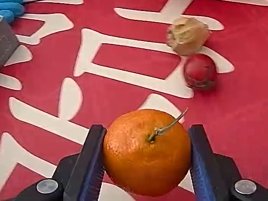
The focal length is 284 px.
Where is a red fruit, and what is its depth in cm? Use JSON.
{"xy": [200, 71], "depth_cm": 17.3}
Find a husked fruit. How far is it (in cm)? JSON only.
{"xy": [187, 35], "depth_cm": 19.0}
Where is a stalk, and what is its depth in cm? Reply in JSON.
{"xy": [158, 132], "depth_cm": 10.1}
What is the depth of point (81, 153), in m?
0.09
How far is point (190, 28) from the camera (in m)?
0.19
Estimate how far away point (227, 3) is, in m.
0.24
